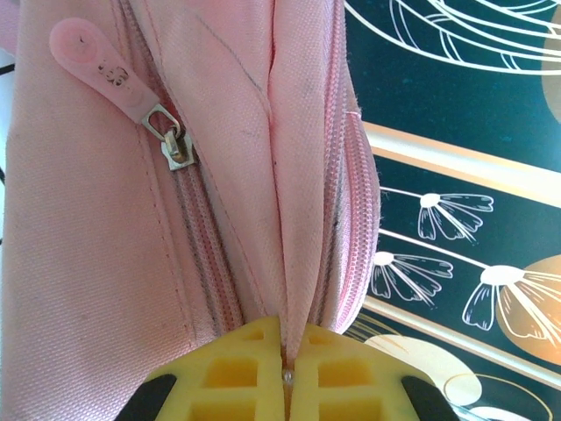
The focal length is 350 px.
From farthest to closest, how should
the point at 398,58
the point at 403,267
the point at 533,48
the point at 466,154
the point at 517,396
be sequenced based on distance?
the point at 517,396 → the point at 403,267 → the point at 466,154 → the point at 398,58 → the point at 533,48

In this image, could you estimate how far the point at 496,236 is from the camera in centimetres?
46.5

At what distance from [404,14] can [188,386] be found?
402 mm

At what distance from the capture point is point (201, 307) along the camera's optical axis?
4.50 inches

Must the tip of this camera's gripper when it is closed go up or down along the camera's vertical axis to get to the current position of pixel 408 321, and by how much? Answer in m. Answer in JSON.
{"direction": "down", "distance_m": 0.175}

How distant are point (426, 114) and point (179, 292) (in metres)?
0.385

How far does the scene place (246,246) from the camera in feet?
0.331

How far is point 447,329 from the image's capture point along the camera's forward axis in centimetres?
62.6

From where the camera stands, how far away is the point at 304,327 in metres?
0.084

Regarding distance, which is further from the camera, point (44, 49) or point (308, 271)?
point (44, 49)

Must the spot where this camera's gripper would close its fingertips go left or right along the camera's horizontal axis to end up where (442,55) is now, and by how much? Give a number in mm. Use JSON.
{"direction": "right", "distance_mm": 170}

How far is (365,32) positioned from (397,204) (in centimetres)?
23.9

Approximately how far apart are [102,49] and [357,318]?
0.715m

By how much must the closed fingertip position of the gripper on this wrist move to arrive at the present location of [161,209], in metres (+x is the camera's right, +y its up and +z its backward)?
(-0.041, 0.035, -0.024)

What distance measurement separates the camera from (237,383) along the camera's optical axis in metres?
0.073

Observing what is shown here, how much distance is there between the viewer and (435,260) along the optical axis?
54.0cm

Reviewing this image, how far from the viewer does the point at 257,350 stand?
0.074m

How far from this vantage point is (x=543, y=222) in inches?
16.67

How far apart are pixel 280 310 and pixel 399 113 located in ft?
1.282

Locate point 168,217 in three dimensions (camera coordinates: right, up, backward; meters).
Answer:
(-0.037, -0.002, -0.118)

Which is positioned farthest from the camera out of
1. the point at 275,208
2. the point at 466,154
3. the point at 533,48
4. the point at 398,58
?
the point at 466,154

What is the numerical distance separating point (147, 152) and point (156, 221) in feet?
0.081

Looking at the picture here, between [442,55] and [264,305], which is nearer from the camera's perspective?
[264,305]

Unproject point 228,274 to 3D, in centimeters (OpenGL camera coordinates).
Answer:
(-1.7, -2.1, -11.4)

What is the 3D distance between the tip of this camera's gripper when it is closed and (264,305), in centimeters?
1.0

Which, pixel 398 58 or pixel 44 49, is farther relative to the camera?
pixel 398 58

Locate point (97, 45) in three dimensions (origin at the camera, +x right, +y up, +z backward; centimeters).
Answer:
(-6.0, 5.5, -11.4)
